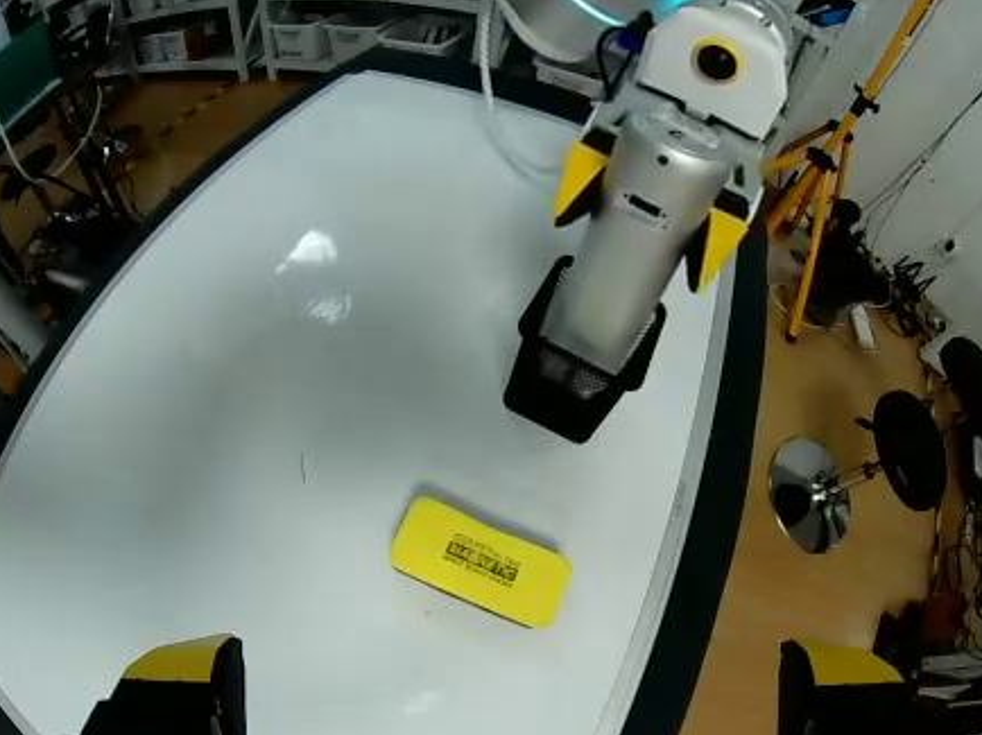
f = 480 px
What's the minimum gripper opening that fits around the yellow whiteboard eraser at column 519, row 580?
4.6 centimeters.

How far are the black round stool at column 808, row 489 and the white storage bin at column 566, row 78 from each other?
169.7 centimeters.

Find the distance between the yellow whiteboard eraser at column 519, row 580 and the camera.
28.3 centimeters.

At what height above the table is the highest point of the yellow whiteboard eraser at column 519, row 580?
2.9 centimeters.

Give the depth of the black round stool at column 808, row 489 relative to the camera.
125.7 centimeters.

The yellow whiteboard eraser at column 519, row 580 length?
10.9 centimeters.

